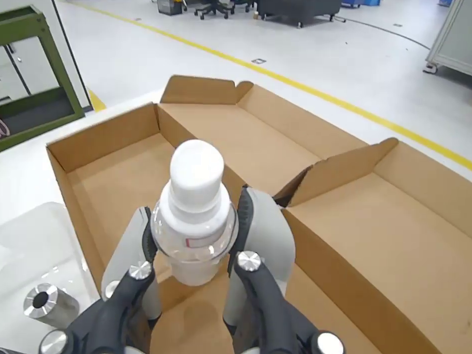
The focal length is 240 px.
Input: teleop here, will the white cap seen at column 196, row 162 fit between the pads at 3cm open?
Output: yes
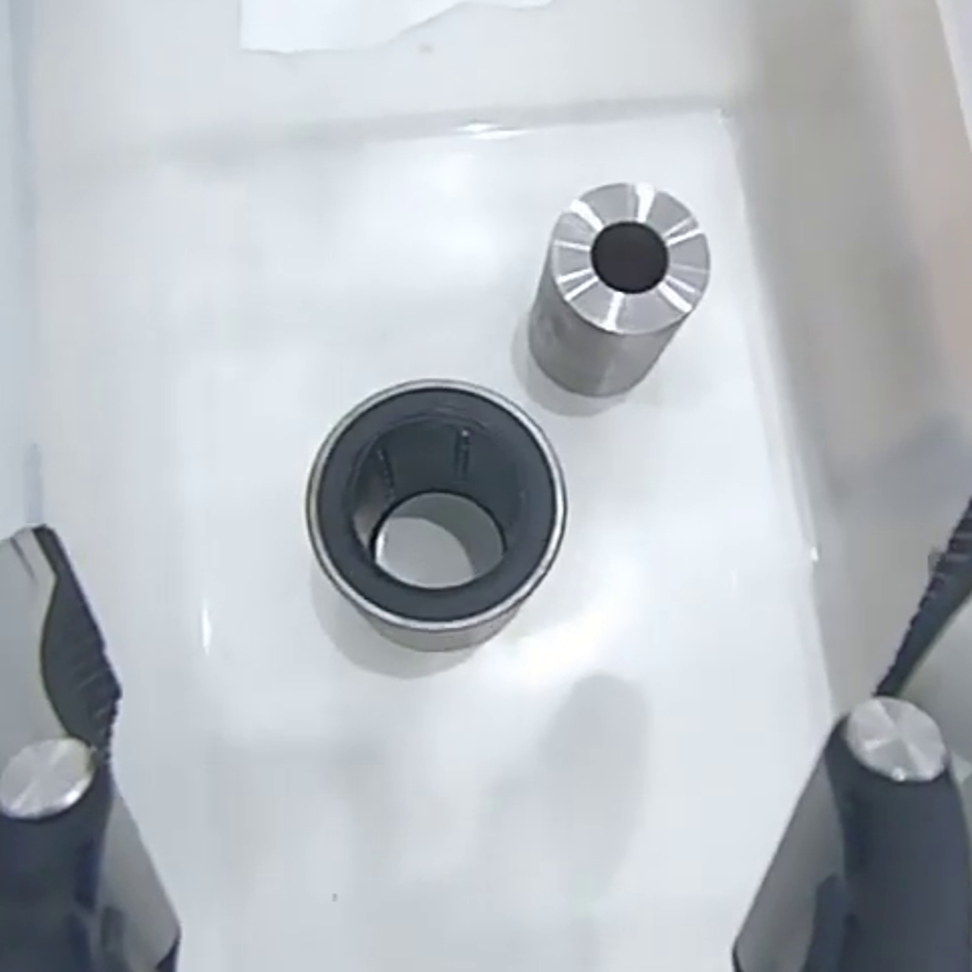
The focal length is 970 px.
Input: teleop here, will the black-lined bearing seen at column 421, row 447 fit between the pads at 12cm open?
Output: yes
